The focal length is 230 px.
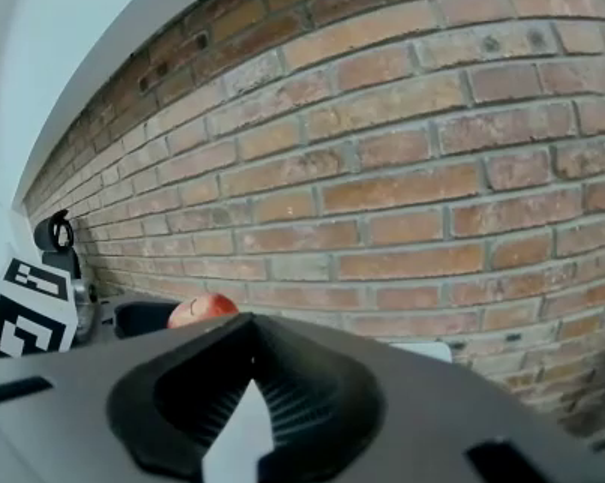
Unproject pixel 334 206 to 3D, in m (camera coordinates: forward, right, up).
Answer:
(0.343, 0.048, 0.053)

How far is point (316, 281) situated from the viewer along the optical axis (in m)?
0.40

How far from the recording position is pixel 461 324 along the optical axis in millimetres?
346

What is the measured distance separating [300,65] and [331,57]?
0.05 m

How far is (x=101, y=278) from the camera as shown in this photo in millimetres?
712

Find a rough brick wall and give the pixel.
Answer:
(463, 171)

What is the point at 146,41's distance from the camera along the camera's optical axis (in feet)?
0.99

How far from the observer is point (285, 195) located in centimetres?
36.1

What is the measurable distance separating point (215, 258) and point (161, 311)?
245 mm

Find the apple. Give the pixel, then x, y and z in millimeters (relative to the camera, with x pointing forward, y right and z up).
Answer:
(200, 306), at (206, -97, -66)

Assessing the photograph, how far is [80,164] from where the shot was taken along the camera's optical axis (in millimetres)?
535

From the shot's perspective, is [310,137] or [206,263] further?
[206,263]

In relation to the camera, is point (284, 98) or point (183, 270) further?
point (183, 270)

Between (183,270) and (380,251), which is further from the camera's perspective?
(183,270)

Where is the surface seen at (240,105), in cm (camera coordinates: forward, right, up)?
(32.3, -9.8, 22.5)

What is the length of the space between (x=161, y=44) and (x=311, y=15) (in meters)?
0.33

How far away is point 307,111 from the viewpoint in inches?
11.85

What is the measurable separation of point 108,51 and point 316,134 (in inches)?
17.58

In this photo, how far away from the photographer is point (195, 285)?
1.677 ft
